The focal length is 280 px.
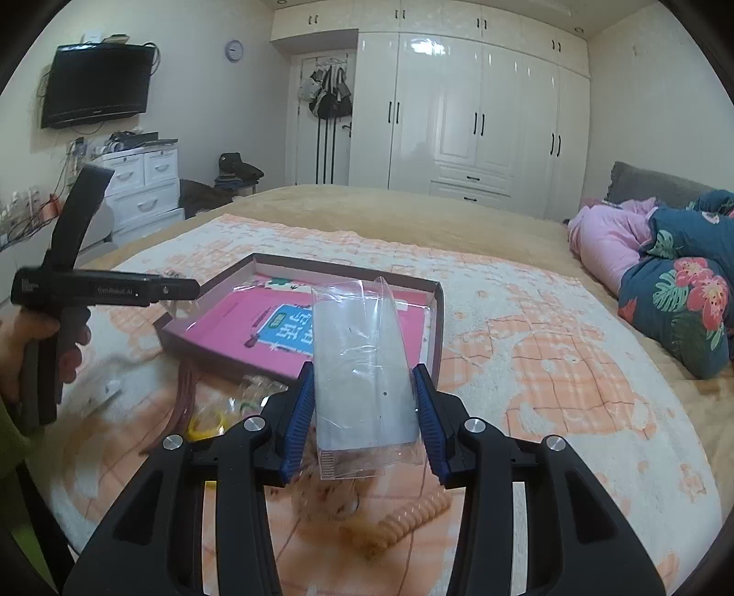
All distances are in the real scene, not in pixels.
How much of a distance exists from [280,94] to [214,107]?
1157 mm

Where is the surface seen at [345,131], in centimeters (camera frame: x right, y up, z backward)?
(-21.6, 193.8, -279.3)

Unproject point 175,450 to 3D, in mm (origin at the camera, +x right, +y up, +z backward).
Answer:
(-52, -41, -56)

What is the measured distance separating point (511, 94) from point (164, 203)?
2.91 metres

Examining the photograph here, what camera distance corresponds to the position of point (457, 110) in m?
2.04

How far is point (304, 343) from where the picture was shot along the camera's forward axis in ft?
1.00

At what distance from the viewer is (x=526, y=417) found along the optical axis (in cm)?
22.0

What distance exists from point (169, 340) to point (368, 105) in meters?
2.73

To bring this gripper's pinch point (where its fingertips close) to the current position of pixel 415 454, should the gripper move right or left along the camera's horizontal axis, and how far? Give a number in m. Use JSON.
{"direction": "right", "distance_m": 0.019}

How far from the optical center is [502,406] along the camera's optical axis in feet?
0.77

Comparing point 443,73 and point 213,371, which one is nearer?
point 213,371

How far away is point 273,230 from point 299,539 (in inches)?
26.54

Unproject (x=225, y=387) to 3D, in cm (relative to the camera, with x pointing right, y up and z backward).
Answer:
(-13.2, -8.2, -23.8)

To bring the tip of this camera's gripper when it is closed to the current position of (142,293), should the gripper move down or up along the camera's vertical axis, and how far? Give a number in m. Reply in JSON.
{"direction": "up", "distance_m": 0.042}

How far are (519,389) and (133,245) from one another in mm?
879

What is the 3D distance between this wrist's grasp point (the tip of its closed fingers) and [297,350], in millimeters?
183

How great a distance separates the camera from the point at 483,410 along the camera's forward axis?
232 millimetres

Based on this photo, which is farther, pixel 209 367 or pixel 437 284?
pixel 437 284

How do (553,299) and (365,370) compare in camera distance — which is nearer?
(365,370)

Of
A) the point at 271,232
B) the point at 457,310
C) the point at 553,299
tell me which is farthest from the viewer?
the point at 271,232

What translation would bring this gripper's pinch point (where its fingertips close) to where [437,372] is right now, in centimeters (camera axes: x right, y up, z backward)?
(6.3, -2.5, -10.7)

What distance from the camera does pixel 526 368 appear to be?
0.930 ft

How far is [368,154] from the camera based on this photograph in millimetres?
2431

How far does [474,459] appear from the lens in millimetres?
64

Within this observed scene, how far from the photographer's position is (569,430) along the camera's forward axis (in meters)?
0.20

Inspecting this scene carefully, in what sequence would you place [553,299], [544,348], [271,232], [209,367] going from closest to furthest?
[209,367] < [544,348] < [553,299] < [271,232]

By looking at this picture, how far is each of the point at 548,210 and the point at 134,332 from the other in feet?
9.88
